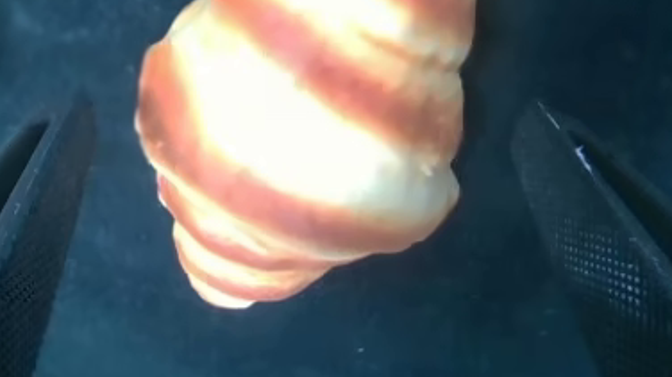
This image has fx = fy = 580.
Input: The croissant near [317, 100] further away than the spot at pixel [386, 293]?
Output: No
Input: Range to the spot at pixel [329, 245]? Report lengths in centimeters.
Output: 13
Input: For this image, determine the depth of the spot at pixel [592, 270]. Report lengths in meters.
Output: 0.10
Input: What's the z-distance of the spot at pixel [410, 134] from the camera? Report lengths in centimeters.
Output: 13
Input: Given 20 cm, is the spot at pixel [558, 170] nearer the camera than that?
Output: Yes
